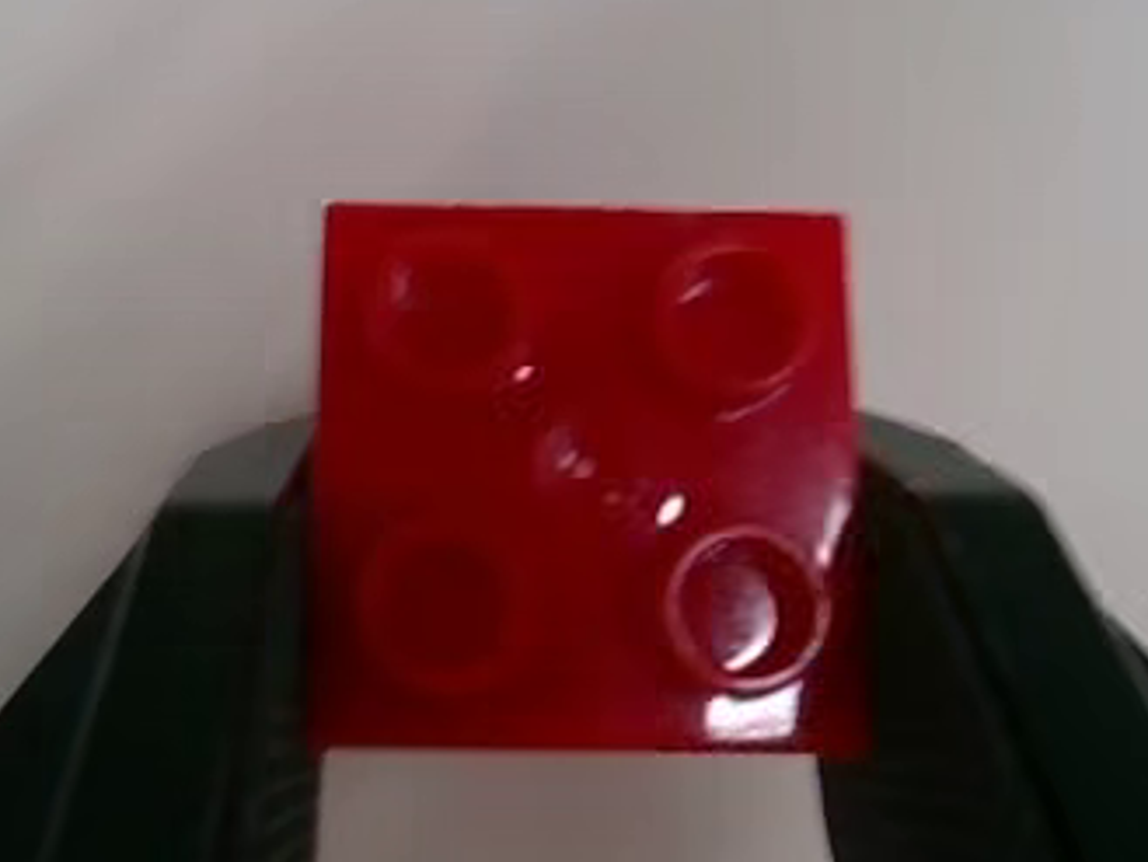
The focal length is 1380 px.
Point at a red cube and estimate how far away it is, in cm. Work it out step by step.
Location: (584, 472)
Endpoints: (312, 476), (856, 483)
Size in the image = √((856 - 312)² + (483 - 476)²) = 544 px
Physical size ≈ 3.2 cm
Depth = focal length × physical size / size in the image = 1380 × 3.2 / 544 = 8.1 cm
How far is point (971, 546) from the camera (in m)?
0.072
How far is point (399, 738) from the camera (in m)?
0.077
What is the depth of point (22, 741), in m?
0.065
